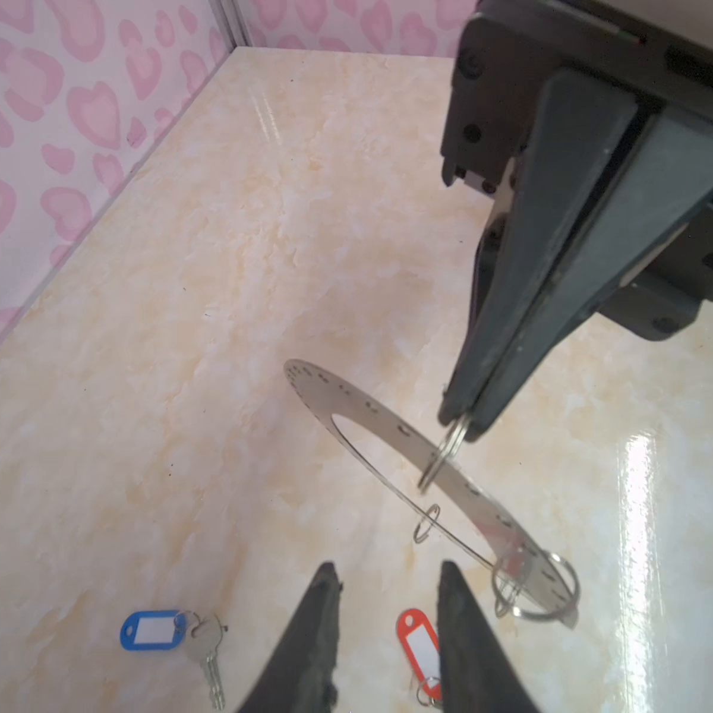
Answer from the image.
**If this image were split down the middle into two tiles, which tile would hold the blue-tagged key at (x=154, y=630), left or right?
A: right
B: left**
B

**Sweeping a sheet leftward across the whole view, which ends up covered first: the orange-red-tagged key at (x=417, y=636) or the blue-tagged key at (x=154, y=630)?
A: the orange-red-tagged key
B: the blue-tagged key**
A

